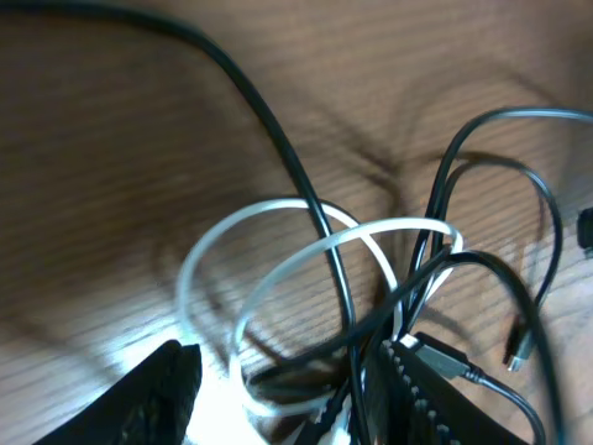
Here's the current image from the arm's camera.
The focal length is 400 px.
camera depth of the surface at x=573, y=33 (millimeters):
193
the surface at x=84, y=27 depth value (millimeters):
112
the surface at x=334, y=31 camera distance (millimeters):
143
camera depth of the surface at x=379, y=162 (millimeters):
156
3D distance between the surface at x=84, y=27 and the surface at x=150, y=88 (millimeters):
23
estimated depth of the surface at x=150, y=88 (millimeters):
120
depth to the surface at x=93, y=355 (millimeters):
121
